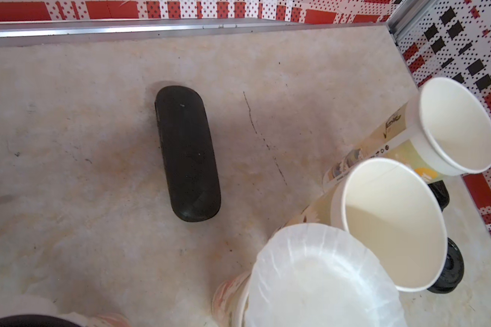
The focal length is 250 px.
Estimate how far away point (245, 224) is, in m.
0.325
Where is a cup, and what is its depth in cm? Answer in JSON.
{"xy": [453, 122], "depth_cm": 24.9}
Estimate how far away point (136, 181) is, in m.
0.301
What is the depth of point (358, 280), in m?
0.150
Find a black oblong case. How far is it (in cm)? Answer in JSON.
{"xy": [185, 137], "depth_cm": 29.6}
